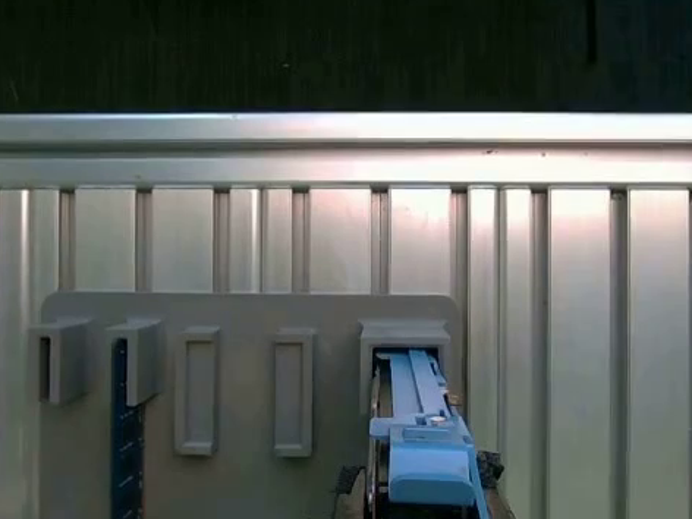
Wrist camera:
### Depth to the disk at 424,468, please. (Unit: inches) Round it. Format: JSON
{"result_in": 5}

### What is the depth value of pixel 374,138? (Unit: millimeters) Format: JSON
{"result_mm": 287}

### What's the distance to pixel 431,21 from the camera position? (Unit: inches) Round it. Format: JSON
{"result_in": 43}

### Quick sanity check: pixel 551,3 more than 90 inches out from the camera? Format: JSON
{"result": false}

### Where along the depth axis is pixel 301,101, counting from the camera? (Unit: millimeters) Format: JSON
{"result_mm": 1104}

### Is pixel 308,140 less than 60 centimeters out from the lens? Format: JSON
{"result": true}

